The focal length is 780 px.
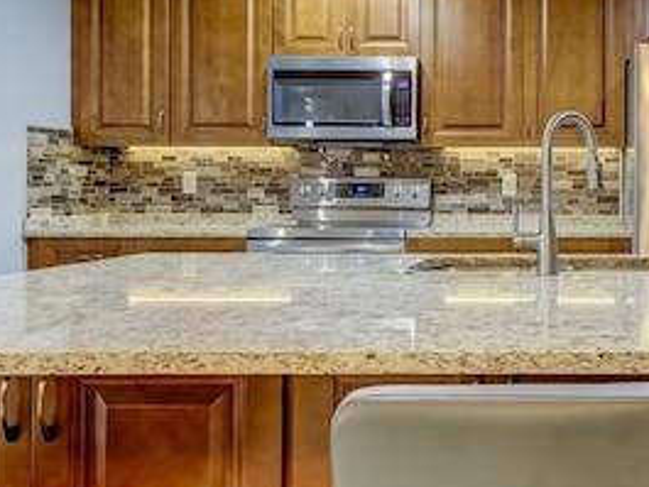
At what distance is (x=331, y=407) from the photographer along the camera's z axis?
3.98 feet

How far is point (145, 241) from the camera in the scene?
3721 mm

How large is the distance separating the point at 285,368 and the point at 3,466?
55 centimetres

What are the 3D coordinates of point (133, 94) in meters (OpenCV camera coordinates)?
(-0.90, -0.74, 4.08)

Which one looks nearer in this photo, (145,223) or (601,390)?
(601,390)

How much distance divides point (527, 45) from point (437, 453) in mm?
3179

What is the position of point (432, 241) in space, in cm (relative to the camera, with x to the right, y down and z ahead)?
(49, -1, 350)

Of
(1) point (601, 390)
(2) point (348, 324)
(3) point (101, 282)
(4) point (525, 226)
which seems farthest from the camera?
(4) point (525, 226)

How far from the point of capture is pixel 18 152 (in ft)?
12.9

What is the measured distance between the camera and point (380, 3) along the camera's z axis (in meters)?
3.77

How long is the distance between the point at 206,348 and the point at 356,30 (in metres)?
3.03

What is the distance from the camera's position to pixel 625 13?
3.46 m

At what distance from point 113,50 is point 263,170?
911mm

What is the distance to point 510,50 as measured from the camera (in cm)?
360

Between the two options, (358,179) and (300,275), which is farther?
(358,179)

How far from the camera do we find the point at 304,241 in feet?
12.1

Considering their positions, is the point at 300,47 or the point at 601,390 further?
the point at 300,47

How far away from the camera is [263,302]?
1.36 meters

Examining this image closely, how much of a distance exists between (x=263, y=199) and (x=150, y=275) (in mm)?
2460

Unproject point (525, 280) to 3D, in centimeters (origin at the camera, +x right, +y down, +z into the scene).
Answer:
(43, 8, 163)

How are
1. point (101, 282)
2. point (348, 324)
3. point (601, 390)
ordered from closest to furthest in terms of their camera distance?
1. point (601, 390)
2. point (348, 324)
3. point (101, 282)

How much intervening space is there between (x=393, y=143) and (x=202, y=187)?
3.45 feet

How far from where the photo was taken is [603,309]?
1.20 m
